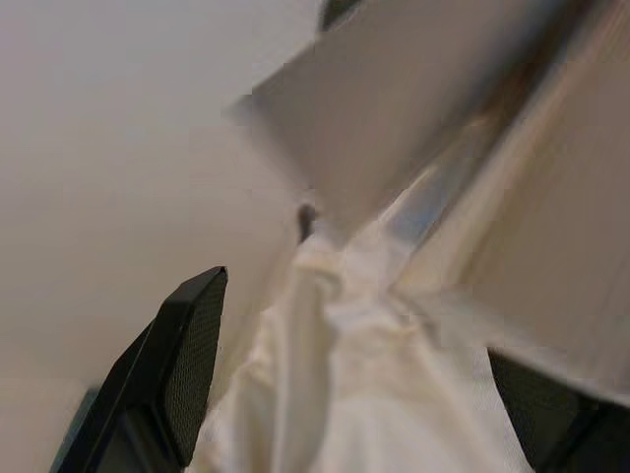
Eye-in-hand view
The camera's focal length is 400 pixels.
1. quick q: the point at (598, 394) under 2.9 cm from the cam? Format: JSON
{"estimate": false}
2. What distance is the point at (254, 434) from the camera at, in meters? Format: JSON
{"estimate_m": 0.240}
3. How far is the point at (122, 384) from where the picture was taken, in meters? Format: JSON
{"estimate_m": 0.069}
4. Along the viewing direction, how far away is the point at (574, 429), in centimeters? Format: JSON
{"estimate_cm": 7.0}
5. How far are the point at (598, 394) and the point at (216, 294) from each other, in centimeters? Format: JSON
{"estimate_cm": 8.1}
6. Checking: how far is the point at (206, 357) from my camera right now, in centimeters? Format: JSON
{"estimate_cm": 8.8}
